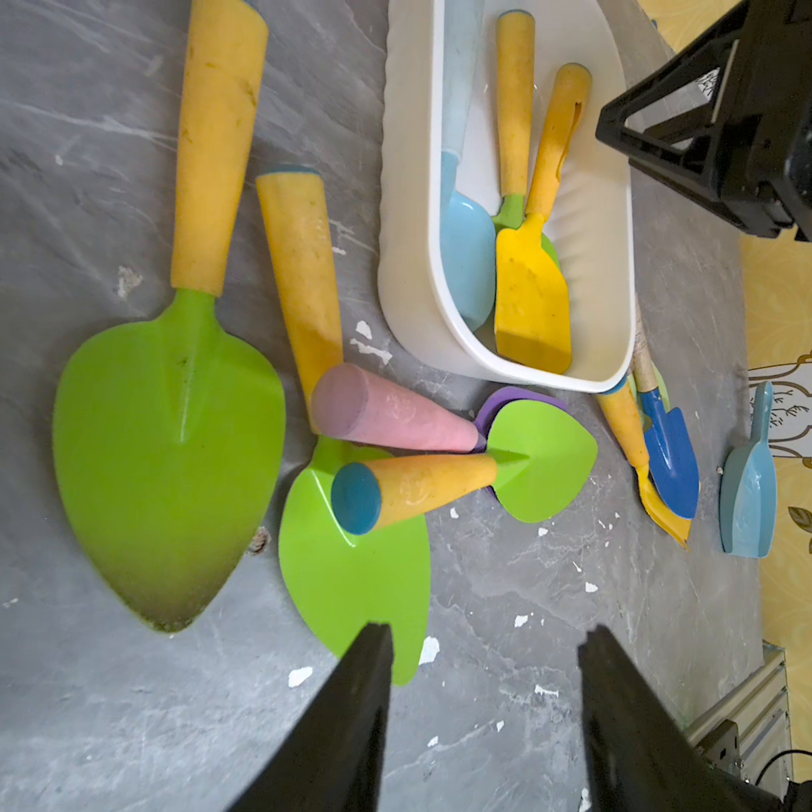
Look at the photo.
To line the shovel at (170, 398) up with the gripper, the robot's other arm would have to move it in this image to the right.
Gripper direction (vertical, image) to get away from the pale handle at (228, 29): down.
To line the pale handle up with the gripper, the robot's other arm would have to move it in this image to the right.
